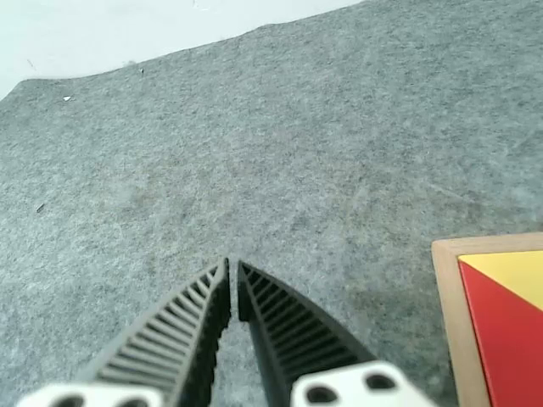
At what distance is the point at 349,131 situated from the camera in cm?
25.0

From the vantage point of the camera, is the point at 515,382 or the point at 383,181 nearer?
the point at 515,382

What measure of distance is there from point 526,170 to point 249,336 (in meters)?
0.16

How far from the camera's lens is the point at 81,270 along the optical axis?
0.857 ft

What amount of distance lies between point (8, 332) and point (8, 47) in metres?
0.36

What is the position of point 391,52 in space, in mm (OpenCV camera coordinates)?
(89, -115, 283)

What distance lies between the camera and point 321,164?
0.24 meters

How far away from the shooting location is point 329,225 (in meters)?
0.21

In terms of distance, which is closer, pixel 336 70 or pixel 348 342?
pixel 348 342

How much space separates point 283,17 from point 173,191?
0.21 metres

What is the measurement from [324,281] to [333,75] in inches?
6.68

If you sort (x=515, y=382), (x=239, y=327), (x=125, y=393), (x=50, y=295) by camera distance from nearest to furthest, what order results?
(x=125, y=393)
(x=515, y=382)
(x=239, y=327)
(x=50, y=295)

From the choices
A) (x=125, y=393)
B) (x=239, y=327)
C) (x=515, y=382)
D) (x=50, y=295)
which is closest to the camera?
(x=125, y=393)

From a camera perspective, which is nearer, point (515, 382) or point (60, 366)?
point (515, 382)

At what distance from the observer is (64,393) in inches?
2.81

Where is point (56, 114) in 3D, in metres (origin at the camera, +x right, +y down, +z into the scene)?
(-0.224, -0.097, 0.402)

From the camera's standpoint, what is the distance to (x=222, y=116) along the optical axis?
1.009 feet

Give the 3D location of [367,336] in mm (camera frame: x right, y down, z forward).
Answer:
(44, 58, 173)

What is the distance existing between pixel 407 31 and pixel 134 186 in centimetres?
23.8

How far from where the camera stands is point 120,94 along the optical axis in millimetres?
383

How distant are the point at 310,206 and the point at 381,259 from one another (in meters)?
0.05

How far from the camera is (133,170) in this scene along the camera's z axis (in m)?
0.30

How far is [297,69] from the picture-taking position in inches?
12.24
